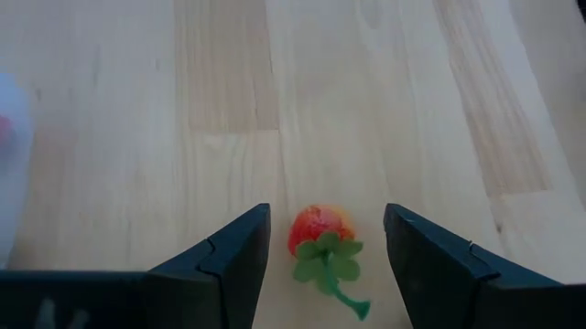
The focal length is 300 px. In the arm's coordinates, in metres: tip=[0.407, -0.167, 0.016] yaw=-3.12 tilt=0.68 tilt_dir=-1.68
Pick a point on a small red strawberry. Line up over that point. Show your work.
Small red strawberry: at (319, 228)
Going straight down, the gripper lands at: (320, 220)
Gap right in the picture ≈ 0.000 m
Gap up in the picture ≈ -0.003 m
Picture right, in the arm's axes = (cos(yaw), sin(yaw)) = (cos(-3.12), sin(-3.12)) = (-1.000, -0.022)
Picture up, in the arm's axes = (-sin(yaw), cos(yaw)) = (0.022, -1.000)
Move = gap right × picture right + gap up × picture up = 0.000 × (-1.000, -0.022) + (-0.003) × (0.022, -1.000) = (0.000, 0.003) m
New position = tip + move = (0.407, -0.167) + (0.000, 0.003) = (0.407, -0.164) m
Length of the move = √(0.000² + 0.003²) = 0.003 m
Already lined up (within 0.02 m)? 0.003 < 0.02, so yes
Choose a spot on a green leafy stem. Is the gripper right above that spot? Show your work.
Green leafy stem: at (330, 268)
Going straight down, the gripper lands at: (320, 220)
Gap right in the picture ≈ 0.005 m
Gap up in the picture ≈ -0.017 m
Picture right, in the arm's axes = (cos(yaw), sin(yaw)) = (cos(-3.12), sin(-3.12)) = (-1.000, -0.022)
Picture up, in the arm's axes = (-sin(yaw), cos(yaw)) = (0.022, -1.000)
Move = gap right × picture right + gap up × picture up = 0.005 × (-1.000, -0.022) + (-0.017) × (0.022, -1.000) = (-0.005, 0.017) m
New position = tip + move = (0.407, -0.167) + (-0.005, 0.017) = (0.402, -0.150) m
Length of the move = √((-0.005)² + 0.017²) = 0.018 m
Lined up (within 0.02 m)? 0.018 < 0.02, so yes
